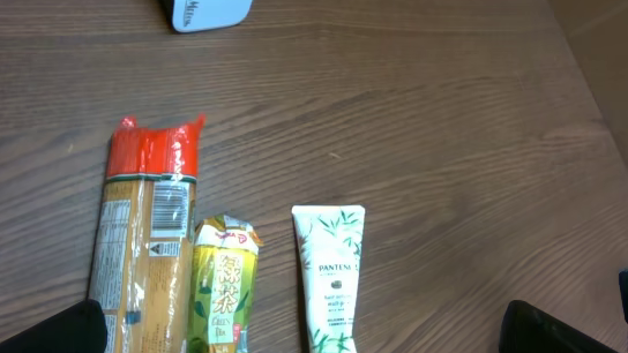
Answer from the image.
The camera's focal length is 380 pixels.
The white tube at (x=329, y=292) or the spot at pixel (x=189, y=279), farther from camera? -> Farther: the white tube at (x=329, y=292)
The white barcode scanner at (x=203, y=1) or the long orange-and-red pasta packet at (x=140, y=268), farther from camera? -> Farther: the white barcode scanner
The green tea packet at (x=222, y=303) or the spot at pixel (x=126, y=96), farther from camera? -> Farther: the spot at pixel (x=126, y=96)
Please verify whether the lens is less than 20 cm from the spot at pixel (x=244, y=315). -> Nope
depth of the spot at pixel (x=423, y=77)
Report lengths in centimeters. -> The depth is 56.2 cm.
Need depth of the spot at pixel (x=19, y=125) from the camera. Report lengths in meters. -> Estimated at 0.294 m.
